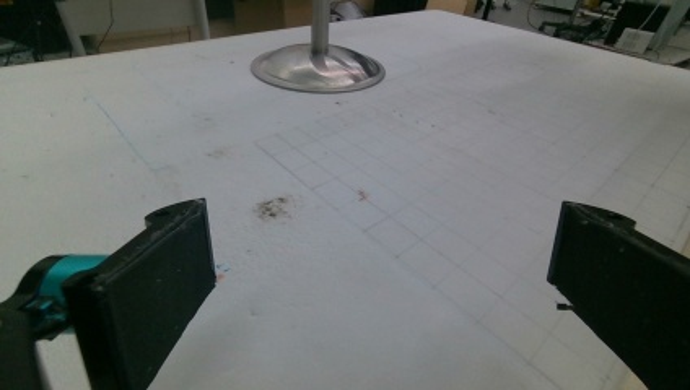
* **point <336, 51> z distance from camera:** 40.9 centimetres
* **point <236, 294> camera depth:** 16.0 centimetres
* **point <43, 221> observed depth:** 18.7 centimetres
